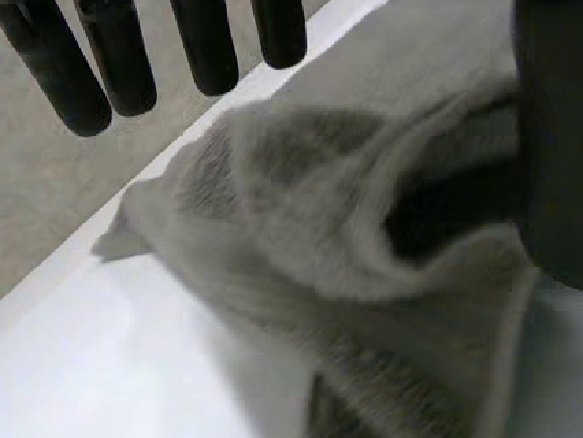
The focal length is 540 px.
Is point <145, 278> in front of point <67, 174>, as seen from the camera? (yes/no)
yes

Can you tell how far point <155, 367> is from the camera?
~25.8 cm

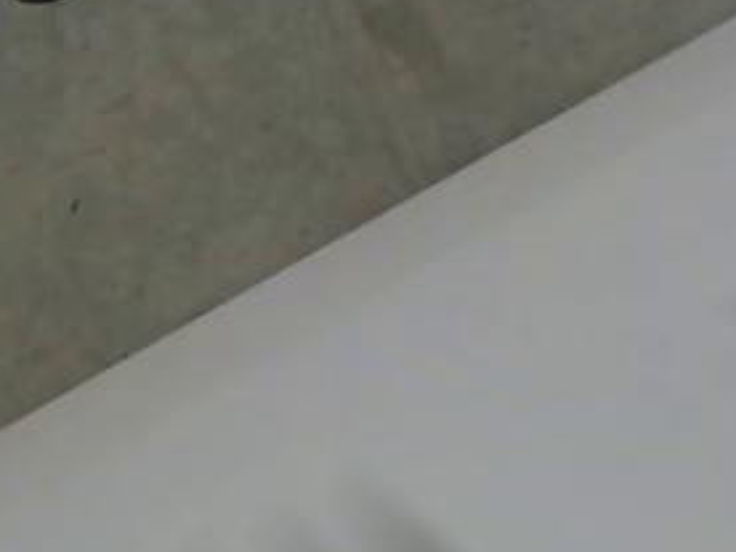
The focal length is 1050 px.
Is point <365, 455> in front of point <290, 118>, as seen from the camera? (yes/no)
yes

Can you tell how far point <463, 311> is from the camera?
~44.8 cm

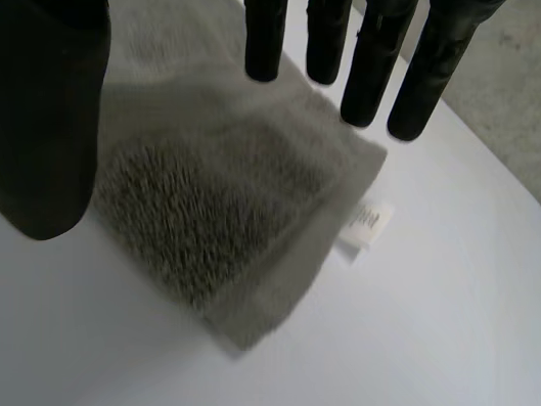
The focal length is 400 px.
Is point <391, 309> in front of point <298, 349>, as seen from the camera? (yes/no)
no

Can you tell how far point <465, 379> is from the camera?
~21.3 cm

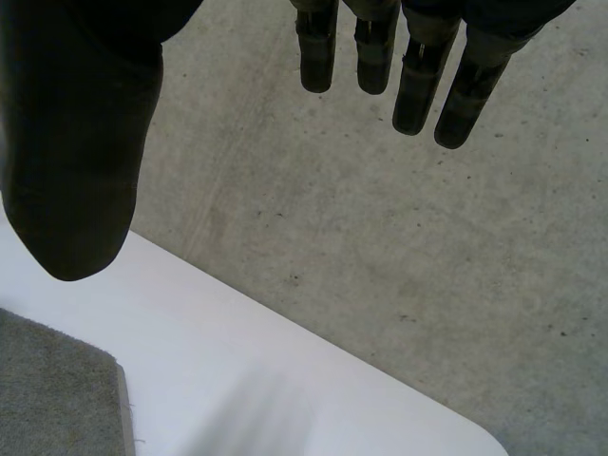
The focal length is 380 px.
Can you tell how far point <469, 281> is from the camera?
~62.5 cm

